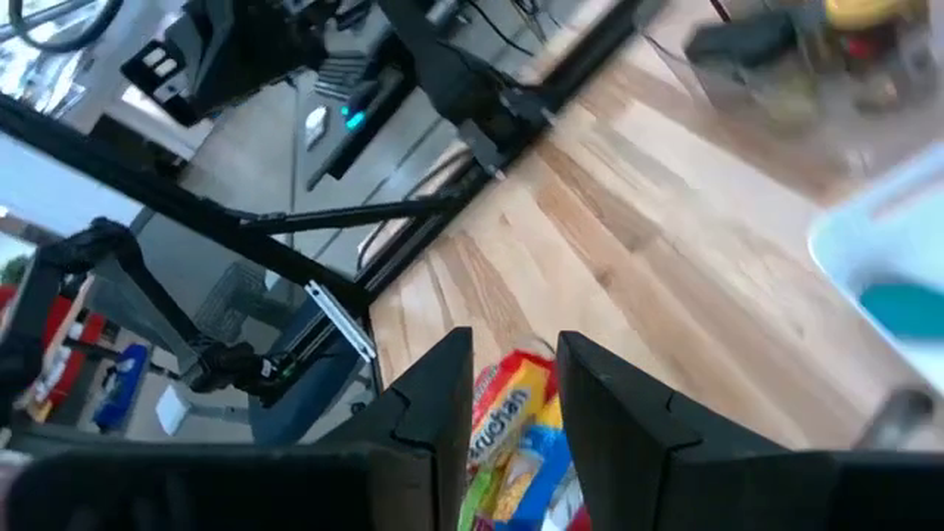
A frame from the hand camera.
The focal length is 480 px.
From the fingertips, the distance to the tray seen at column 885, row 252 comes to 33.7cm.
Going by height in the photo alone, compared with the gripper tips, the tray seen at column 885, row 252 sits higher.
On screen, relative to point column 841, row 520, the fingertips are higher.
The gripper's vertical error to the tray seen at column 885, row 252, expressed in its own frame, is 4.5cm down.
